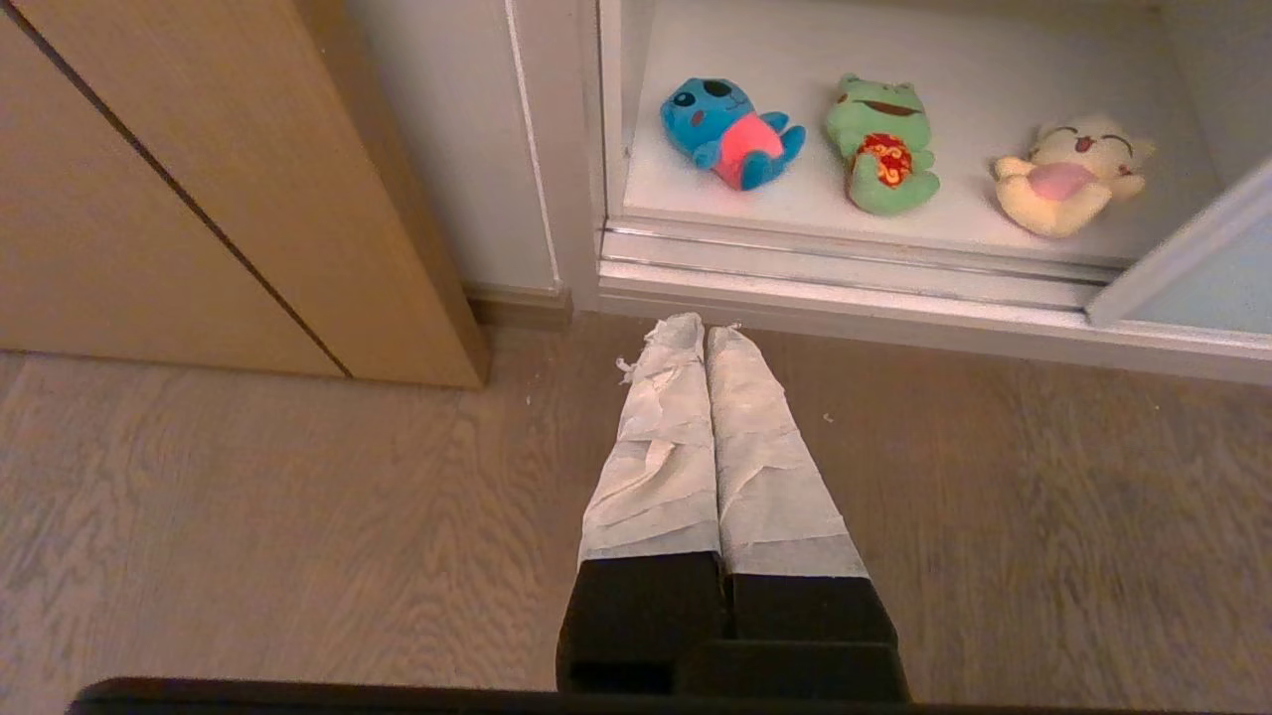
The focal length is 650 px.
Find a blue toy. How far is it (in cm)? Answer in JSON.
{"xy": [735, 142], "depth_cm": 77.9}
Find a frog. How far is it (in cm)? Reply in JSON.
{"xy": [876, 117], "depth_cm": 79.3}
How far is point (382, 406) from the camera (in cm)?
79.1
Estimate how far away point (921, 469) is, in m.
0.77
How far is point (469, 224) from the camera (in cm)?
67.7
